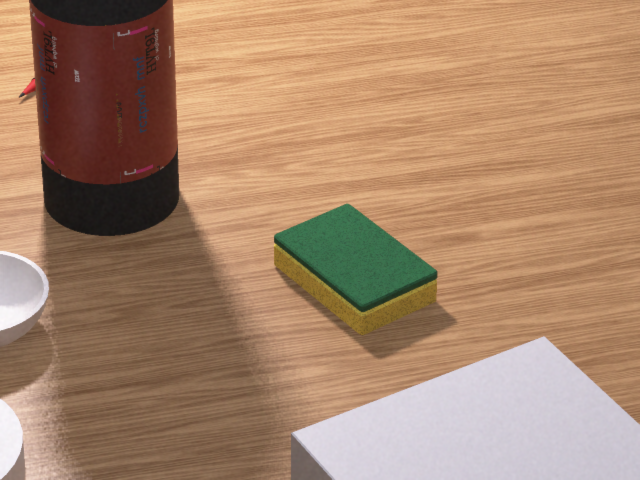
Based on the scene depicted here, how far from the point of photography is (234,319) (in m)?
1.49

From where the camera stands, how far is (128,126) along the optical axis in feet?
4.95

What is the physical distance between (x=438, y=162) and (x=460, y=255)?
10.5 centimetres

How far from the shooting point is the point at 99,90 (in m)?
1.49

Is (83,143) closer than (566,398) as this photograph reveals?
No

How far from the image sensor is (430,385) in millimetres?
1325

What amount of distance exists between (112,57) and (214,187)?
0.15 metres

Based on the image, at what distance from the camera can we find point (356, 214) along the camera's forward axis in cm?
153.3

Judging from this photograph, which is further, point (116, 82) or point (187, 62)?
point (187, 62)

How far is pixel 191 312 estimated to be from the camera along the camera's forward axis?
149.1cm

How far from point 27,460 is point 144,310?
0.15 m

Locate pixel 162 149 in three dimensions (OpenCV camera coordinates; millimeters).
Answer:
(-99, -57, 1538)

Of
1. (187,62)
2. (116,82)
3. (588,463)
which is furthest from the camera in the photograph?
(187,62)

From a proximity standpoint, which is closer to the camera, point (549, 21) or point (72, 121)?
point (72, 121)

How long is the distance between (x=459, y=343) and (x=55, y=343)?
24.2cm

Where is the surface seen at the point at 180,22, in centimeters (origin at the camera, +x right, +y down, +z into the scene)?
(-10.1, -15.7, 176.8)

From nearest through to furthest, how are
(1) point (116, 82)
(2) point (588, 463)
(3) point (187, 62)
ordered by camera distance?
1. (2) point (588, 463)
2. (1) point (116, 82)
3. (3) point (187, 62)

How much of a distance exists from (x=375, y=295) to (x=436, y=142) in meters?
0.21

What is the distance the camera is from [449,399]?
51.78 inches

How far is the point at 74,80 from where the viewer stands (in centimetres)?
148.9

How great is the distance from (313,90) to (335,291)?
0.26 meters

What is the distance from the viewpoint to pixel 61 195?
154.9cm

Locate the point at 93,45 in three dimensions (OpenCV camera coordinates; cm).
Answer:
(-13.6, -11.7, 147.1)
